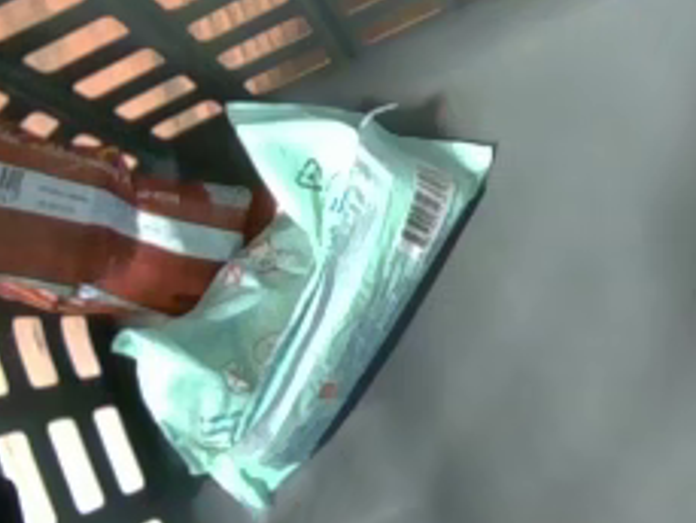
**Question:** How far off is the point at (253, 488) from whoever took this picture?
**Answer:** Around 30.8 centimeters.

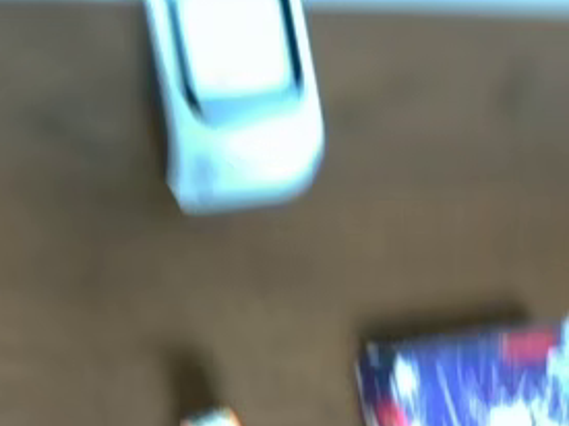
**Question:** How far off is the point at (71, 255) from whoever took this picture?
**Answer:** Around 38.8 centimeters.

